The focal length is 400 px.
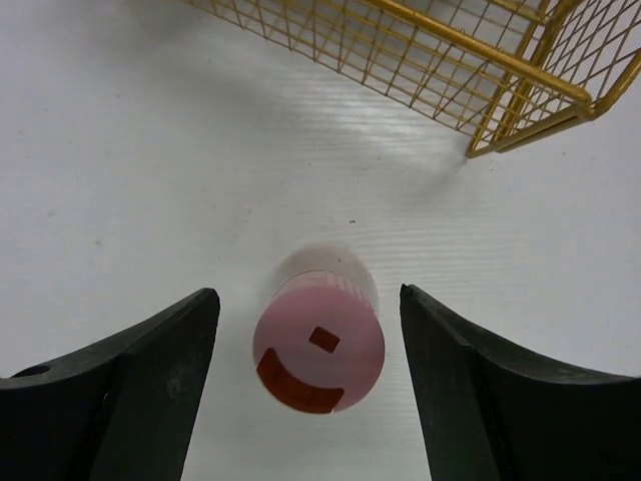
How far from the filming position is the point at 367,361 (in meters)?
0.146

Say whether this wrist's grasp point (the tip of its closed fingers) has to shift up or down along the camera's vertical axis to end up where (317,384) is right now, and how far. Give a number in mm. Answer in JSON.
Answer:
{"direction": "down", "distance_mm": 33}

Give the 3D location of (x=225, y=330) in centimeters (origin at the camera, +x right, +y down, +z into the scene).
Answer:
(-6.1, 5.5, 25.1)

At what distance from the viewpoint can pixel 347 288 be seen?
15.2 cm

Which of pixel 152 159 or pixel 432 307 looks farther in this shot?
pixel 152 159

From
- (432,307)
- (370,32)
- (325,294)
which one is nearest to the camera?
(432,307)

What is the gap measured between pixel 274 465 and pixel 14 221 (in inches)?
8.97

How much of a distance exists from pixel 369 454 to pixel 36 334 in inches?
8.95

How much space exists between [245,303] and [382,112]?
0.481ft

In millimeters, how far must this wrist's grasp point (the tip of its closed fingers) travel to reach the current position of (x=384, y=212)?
115

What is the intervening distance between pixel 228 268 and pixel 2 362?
159mm

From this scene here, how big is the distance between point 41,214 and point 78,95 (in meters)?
0.079

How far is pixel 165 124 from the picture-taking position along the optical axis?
0.809ft

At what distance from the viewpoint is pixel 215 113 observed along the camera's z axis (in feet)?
0.808

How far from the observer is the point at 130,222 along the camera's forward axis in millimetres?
249

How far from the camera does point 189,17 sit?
0.244 m

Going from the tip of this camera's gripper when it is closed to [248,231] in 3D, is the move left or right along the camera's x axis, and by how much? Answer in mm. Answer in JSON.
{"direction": "left", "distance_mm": 41}

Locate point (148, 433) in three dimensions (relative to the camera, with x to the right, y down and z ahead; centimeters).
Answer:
(-4.0, 4.4, 9.1)

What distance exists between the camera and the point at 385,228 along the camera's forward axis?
9.78 inches

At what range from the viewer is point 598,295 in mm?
250

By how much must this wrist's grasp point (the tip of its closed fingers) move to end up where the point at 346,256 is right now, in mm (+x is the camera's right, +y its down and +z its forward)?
(20, -11, 100)

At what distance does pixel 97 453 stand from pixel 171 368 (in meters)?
0.034

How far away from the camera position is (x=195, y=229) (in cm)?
24.9

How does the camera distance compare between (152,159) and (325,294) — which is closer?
(325,294)

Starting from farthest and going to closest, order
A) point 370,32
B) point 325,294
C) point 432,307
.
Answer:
1. point 370,32
2. point 325,294
3. point 432,307

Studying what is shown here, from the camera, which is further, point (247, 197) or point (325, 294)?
point (247, 197)

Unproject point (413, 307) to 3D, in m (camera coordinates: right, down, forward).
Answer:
(0.030, 0.021, 0.131)
